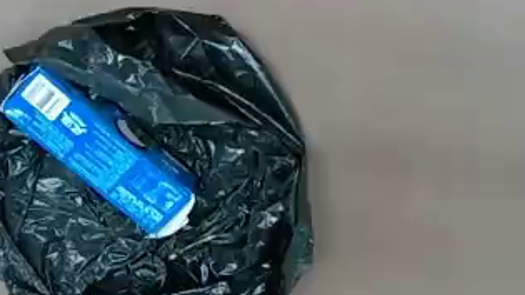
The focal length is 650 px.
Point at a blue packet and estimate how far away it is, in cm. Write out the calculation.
Position in the image: (82, 132)
Edges: (20, 79), (187, 216)
Span in pixels = √((187 − 20)² + (216 − 79)²) = 216 px
Actual span ≈ 18.6 cm
Depth = focal length × actual span / span in pixels = 650 × 18.6 / 216 = 56.0 cm
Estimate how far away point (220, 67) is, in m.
0.572
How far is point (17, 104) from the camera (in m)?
0.544
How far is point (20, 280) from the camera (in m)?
0.647
